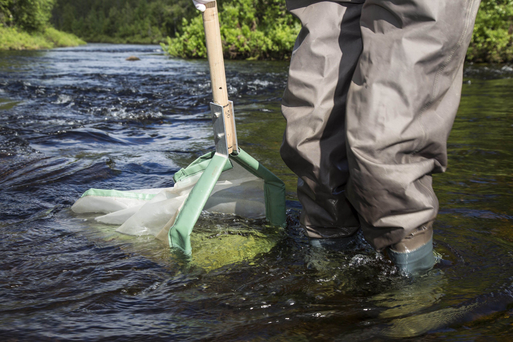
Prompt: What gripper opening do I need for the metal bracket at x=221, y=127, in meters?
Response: 0.051 meters

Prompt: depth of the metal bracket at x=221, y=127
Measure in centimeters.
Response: 145.1 centimeters

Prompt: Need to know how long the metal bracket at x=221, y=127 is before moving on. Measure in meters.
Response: 0.125 meters

